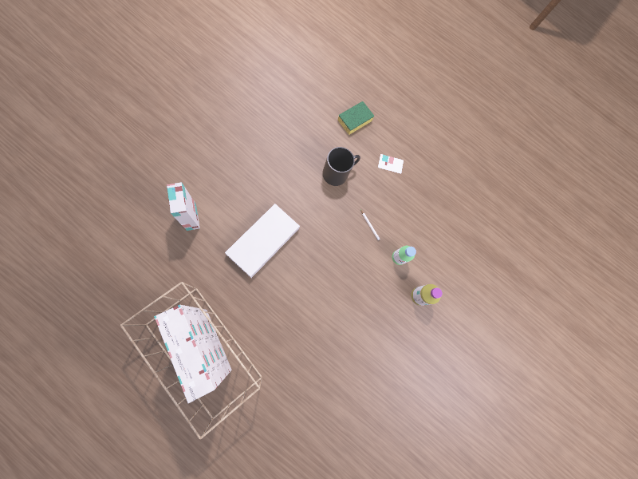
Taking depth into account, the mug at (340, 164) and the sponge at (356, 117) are 18 cm apart.
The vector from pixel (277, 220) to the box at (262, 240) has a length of 8 cm.
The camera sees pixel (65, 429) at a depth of 90 cm.
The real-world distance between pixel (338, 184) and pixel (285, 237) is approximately 26 cm.
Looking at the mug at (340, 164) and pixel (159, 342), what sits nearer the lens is pixel (159, 342).
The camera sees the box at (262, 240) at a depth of 105 cm.
